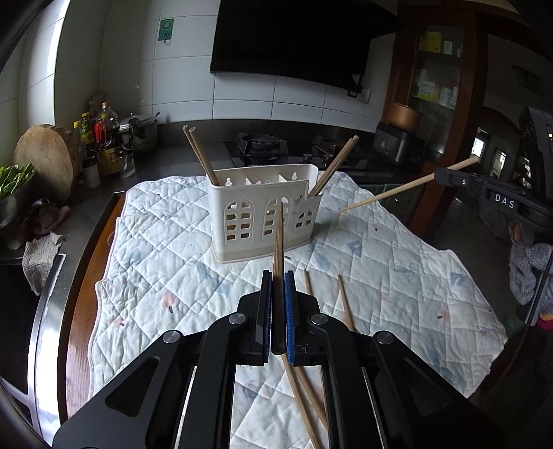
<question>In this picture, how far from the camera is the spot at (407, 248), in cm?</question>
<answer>45.6 centimetres</answer>
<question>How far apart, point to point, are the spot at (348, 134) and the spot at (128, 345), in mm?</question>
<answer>1542 millimetres</answer>
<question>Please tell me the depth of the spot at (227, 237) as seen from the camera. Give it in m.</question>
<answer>0.334 metres</answer>
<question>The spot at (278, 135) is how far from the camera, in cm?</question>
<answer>118.2 centimetres</answer>
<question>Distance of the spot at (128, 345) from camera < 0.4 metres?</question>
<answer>yep</answer>
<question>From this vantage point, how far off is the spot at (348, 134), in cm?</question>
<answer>133.7 centimetres</answer>
